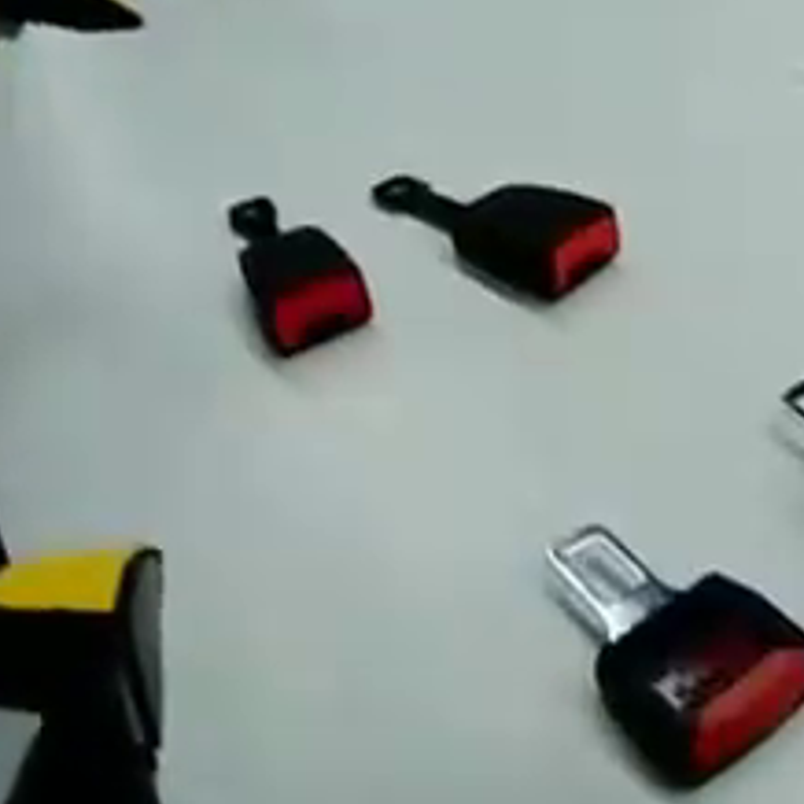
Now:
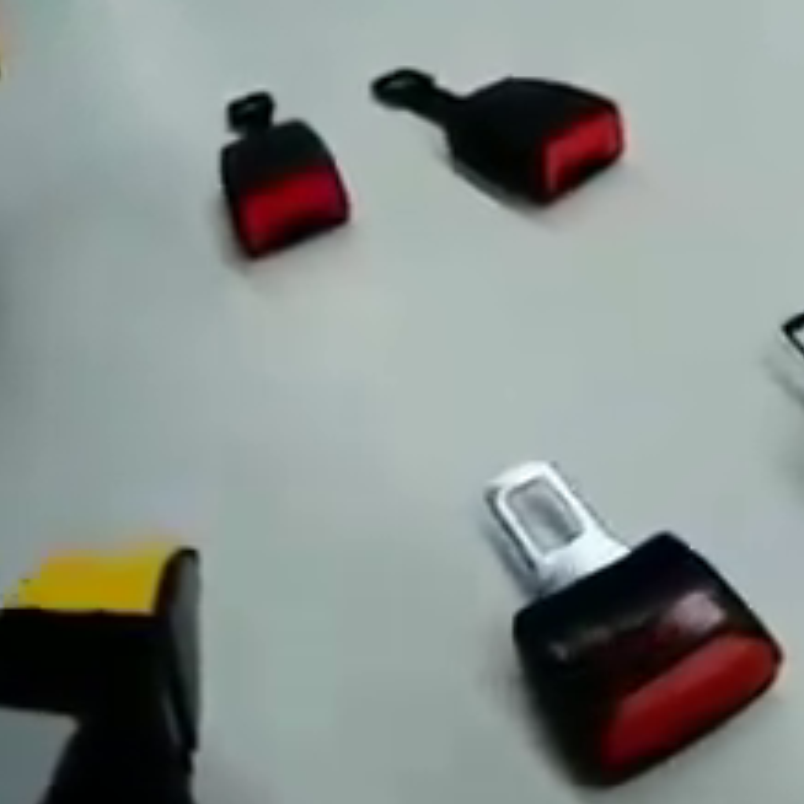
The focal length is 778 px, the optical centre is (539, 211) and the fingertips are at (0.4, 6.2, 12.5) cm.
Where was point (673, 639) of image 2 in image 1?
[736, 657]
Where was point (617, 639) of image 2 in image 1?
[687, 662]
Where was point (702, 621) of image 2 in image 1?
[759, 640]
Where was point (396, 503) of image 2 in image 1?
[456, 567]
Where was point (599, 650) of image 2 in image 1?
[672, 673]
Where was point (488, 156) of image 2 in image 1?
[498, 258]
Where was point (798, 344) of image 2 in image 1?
[799, 411]
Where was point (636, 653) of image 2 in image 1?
[705, 672]
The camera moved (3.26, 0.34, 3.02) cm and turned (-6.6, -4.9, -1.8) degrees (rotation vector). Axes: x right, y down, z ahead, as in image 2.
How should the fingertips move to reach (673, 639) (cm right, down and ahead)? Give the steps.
Same point in image 1: (736, 657)
Lens distortion: too large to triangulate
Depth ≈ 14.5 cm
Right of the camera ≈ 2.8 cm
Down from the camera ≈ 9.1 cm
From the fingertips = (right, down, depth) - fingertips = (2.8, 9.1, 14.5) - (0.4, 6.2, 12.5) = (2.4, 2.9, 2.0) cm
Would the fingertips close on that exact spot? no
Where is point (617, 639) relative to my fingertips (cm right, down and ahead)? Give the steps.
Same point in image 1: (687, 662)
Lens distortion: too large to triangulate
Depth ≈ 14.7 cm
Right of the camera ≈ 1.7 cm
Down from the camera ≈ 9.1 cm
From the fingertips = (right, down, depth) - fingertips = (1.7, 9.1, 14.7) - (0.4, 6.2, 12.5) = (1.3, 2.9, 2.2) cm
Would the fingertips close on that exact spot? no
